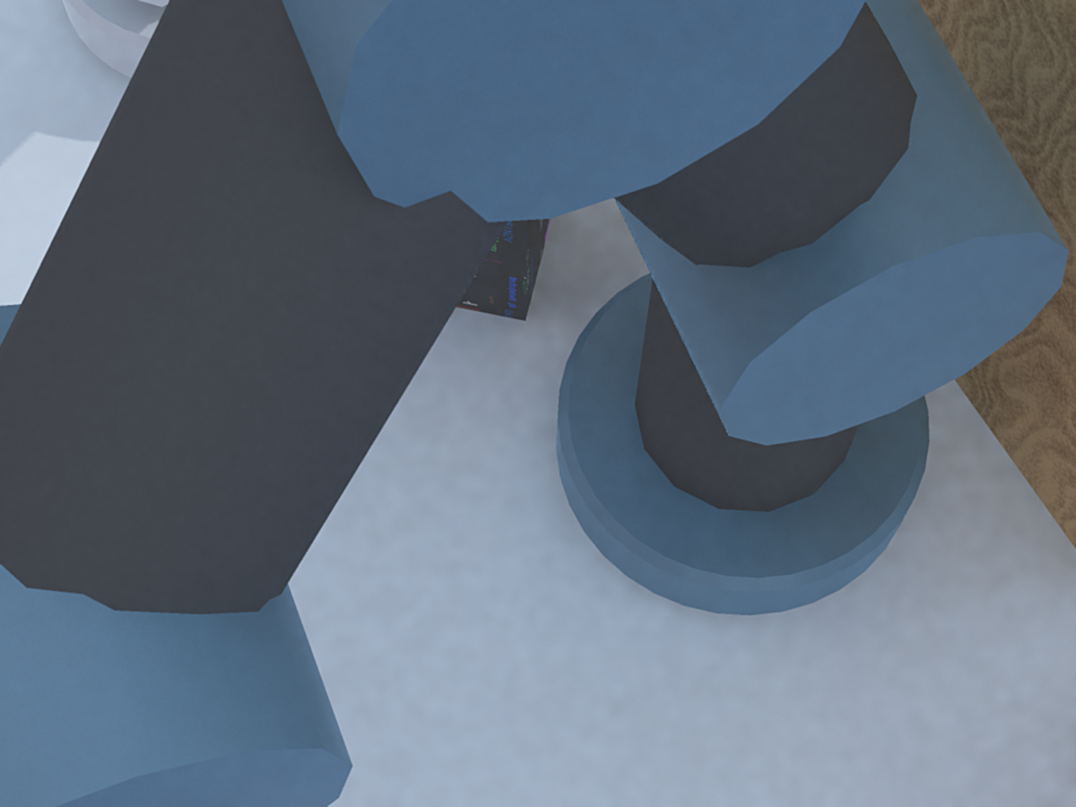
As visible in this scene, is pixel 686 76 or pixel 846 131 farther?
pixel 846 131

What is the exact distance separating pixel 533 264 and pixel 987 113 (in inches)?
7.69

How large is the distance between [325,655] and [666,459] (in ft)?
0.491

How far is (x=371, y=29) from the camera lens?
297 mm

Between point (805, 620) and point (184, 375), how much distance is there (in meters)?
0.379

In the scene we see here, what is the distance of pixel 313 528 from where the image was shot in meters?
0.409

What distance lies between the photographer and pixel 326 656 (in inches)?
26.72

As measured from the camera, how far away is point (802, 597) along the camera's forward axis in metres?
0.675

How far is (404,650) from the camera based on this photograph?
2.231 ft

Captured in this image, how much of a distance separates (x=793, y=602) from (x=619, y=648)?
0.068 meters

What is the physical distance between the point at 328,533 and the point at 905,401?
246mm

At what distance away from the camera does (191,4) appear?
35.0cm

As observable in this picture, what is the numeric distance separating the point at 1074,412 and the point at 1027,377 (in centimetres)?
2.7

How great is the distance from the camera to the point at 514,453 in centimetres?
71.6

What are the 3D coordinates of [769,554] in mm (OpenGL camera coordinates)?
(86, -56, -661)

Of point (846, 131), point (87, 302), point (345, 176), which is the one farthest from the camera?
point (846, 131)

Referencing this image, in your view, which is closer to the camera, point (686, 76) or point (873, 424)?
point (686, 76)

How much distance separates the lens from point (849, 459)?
0.678m

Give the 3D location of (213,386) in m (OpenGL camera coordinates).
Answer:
(-0.066, 0.004, -0.363)

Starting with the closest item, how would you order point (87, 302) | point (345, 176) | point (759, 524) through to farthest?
point (345, 176), point (87, 302), point (759, 524)

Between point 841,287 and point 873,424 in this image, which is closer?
point 841,287

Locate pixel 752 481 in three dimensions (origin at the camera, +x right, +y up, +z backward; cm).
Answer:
(7.7, -2.8, -64.4)

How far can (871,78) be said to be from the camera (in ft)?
1.466
